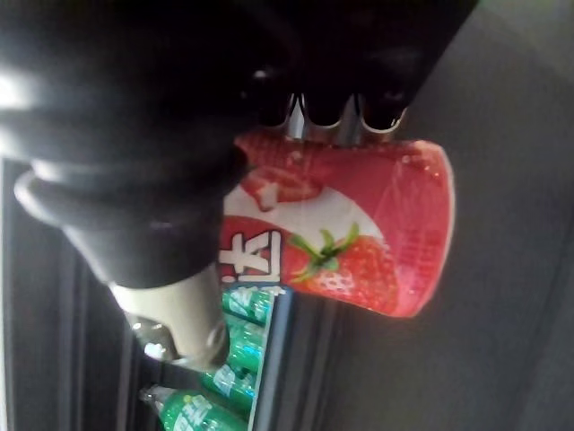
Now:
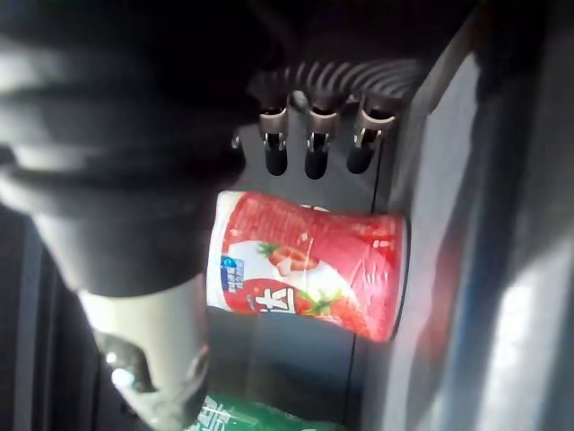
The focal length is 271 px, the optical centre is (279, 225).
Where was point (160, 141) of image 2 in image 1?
on the gripper
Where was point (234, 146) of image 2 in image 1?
on the gripper
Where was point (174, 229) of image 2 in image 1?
on the gripper
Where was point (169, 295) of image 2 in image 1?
on the gripper
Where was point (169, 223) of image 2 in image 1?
on the gripper
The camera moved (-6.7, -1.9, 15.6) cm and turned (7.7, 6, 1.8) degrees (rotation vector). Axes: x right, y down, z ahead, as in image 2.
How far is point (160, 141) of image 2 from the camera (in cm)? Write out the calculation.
In image 1: it moves with the camera, so can't triangulate
Depth by eye ≈ 4.8 cm
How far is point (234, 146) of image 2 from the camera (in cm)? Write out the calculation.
In image 1: it moves with the camera, so can't triangulate
Depth by eye ≈ 6.2 cm
